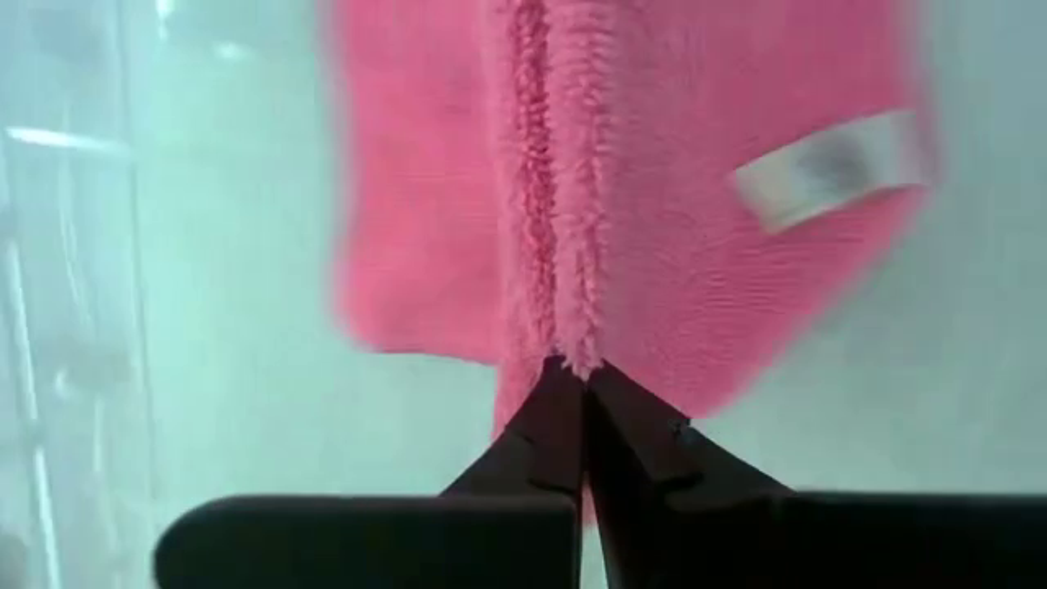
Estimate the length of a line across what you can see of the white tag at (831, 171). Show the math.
Physical span ≈ 2.1 cm
Edge pixels: (818, 131), (842, 204)
Span in pixels = √((842 − 818)² + (204 − 131)²) = 77 px
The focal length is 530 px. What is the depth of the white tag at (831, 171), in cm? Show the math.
Depth = focal length × physical span / span in pixels = 530 × 2.1 / 77 = 14.5 cm
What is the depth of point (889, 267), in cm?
14.4
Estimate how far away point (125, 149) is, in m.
0.23
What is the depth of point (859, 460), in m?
0.16
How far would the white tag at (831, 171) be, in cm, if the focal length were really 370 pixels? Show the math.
Depth = focal length × physical span / span in pixels = 370 × 2.1 / 77 = 10.1 cm
